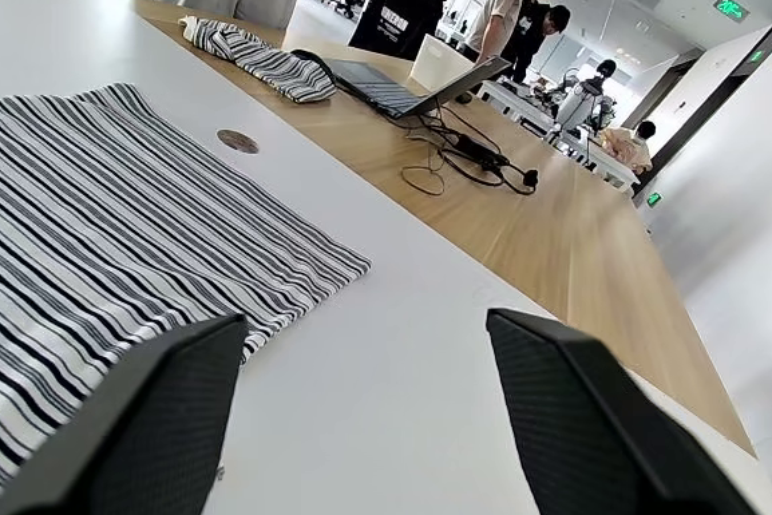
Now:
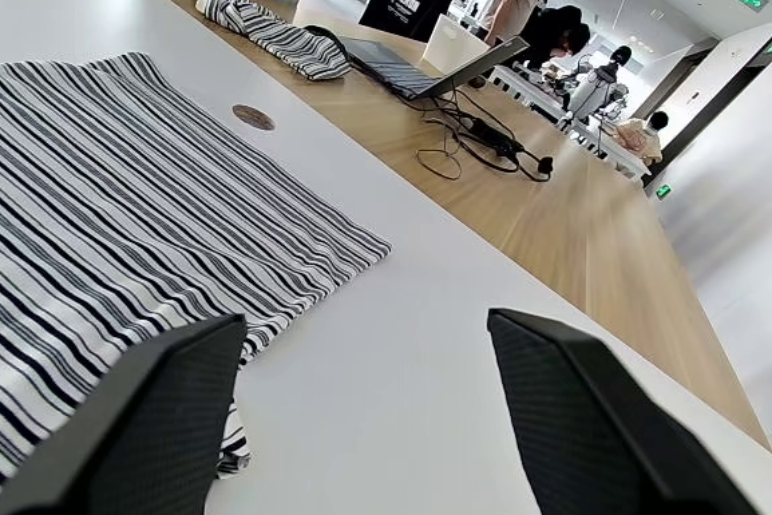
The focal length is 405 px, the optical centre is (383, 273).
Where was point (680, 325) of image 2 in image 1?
[664, 333]
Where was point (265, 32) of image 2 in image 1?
[252, 58]
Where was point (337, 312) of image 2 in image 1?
[318, 328]
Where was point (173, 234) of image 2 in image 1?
[155, 258]
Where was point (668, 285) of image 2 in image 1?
[653, 293]
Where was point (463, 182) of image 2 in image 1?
[447, 197]
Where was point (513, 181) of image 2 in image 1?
[497, 194]
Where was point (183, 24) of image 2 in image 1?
[171, 53]
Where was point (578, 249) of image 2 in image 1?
[562, 260]
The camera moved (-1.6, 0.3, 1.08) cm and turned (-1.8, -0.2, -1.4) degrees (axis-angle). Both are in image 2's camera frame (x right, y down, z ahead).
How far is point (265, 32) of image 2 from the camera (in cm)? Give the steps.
In image 1: (252, 58)
Lens distortion: small
Corrected for the turn = (252, 58) rotated by (1.8, 0.2, 1.4) degrees = (257, 38)
Disparity in x = 257 - 265 = -8 px, too small to triangulate
Depth by eye ≈ 61.1 cm
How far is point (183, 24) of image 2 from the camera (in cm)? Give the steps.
In image 1: (171, 53)
Lens distortion: small
Corrected for the turn = (171, 53) rotated by (1.8, 0.2, 1.4) degrees = (175, 31)
Disparity in x = 175 - 183 = -8 px, too small to triangulate
Depth by eye ≈ 52.0 cm
